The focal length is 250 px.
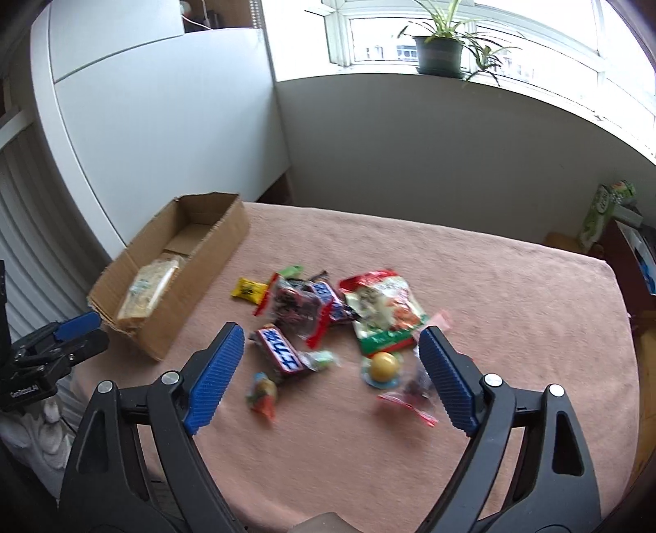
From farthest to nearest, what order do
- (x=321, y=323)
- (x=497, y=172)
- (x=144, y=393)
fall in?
1. (x=497, y=172)
2. (x=321, y=323)
3. (x=144, y=393)

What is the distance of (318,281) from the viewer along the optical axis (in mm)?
288

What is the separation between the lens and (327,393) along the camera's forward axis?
0.205 metres

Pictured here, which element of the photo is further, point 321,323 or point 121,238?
point 121,238

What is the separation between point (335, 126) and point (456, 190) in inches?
16.54

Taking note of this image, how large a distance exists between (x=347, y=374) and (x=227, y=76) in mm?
677

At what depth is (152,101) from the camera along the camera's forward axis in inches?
12.58

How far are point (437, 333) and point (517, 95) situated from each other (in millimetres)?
712

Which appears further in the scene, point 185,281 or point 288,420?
point 185,281

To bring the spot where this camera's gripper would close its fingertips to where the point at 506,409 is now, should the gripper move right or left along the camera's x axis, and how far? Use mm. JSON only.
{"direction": "right", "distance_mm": 52}

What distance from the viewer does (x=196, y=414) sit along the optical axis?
60mm

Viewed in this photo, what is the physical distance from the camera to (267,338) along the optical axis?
0.231m

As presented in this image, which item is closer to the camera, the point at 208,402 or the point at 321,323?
the point at 208,402

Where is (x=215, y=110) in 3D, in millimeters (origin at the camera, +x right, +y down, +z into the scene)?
(-269, -355, 480)

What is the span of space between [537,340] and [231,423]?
32.5 cm

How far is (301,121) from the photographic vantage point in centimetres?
71.4

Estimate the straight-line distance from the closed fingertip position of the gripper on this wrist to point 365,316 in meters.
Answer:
0.129

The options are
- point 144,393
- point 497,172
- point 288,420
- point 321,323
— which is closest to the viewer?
point 144,393

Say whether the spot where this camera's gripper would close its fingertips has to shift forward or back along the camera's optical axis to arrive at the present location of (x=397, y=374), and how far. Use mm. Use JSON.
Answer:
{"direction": "forward", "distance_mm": 81}

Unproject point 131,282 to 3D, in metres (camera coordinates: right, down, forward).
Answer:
(-0.323, 0.036, 0.321)

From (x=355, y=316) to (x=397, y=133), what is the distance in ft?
1.957

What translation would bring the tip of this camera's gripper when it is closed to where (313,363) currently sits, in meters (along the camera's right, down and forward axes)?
(-0.015, 0.056, 0.084)

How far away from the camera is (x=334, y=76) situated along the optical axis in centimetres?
57.4

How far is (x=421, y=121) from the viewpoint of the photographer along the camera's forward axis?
0.590 m

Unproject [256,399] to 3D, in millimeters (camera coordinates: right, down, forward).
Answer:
(-65, 124, 195)

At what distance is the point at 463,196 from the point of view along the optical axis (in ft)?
2.281

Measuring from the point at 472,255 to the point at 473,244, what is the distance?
0.021 metres
